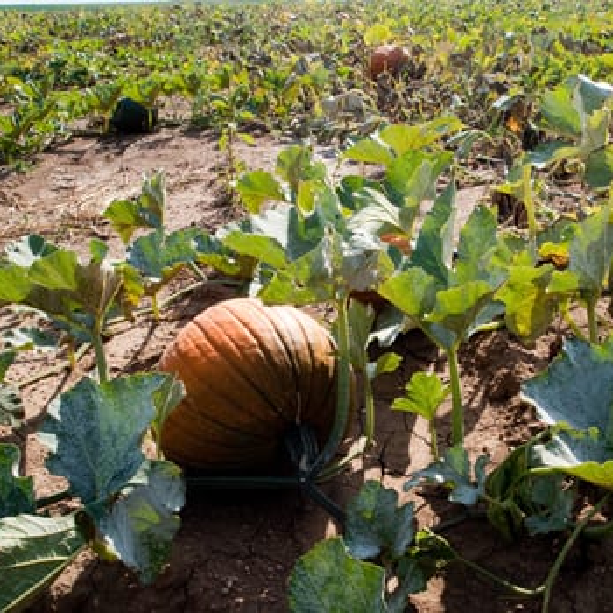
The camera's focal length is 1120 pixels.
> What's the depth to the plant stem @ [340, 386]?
169.4 cm
